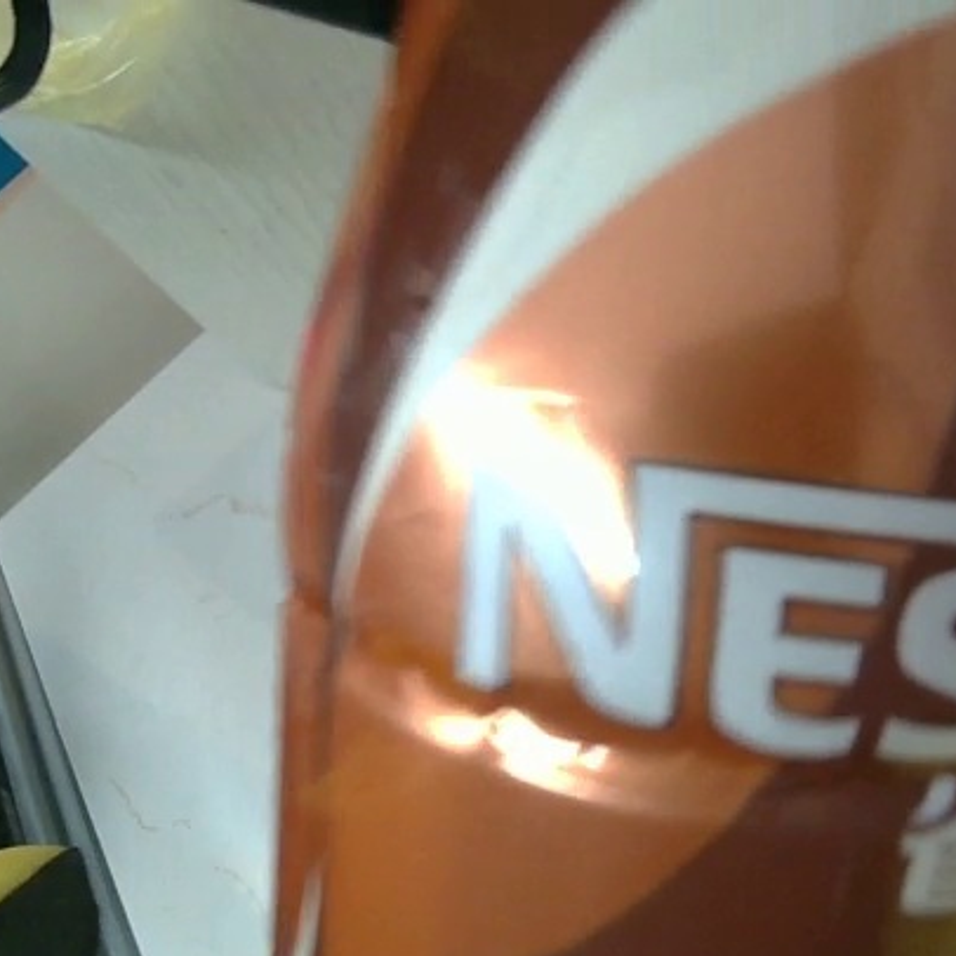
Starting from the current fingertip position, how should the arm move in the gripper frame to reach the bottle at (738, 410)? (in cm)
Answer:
1.4 centimetres to the right, 5.7 centimetres up and 1.8 centimetres back
